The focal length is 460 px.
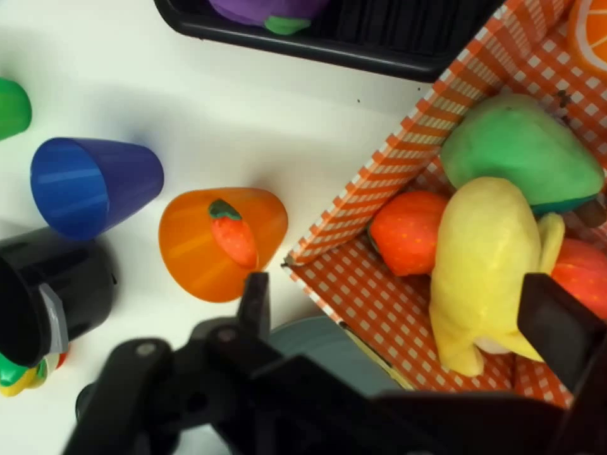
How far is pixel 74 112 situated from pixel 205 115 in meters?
0.144

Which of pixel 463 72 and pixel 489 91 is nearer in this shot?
pixel 463 72

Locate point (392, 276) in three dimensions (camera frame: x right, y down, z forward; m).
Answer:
(0.059, 0.033, 0.308)

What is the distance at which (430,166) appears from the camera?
31.0cm

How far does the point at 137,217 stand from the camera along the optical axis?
1.419ft

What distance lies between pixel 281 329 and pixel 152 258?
143mm

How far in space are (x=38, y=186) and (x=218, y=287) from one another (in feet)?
0.551

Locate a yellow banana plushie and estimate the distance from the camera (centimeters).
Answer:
(484, 265), 23.0 centimeters

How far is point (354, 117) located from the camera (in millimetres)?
330

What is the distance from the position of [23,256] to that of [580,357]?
16.39 inches

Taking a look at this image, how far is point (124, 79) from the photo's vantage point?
1.307 ft

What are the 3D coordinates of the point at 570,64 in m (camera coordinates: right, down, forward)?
(0.150, -0.092, 0.263)

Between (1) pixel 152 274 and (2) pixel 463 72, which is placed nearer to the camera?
(2) pixel 463 72

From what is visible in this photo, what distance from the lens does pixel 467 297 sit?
245 mm

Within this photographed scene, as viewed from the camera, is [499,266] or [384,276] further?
[384,276]

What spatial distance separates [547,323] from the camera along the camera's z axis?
0.139 meters

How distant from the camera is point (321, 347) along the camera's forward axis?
0.380 m

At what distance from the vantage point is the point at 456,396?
0.096 m
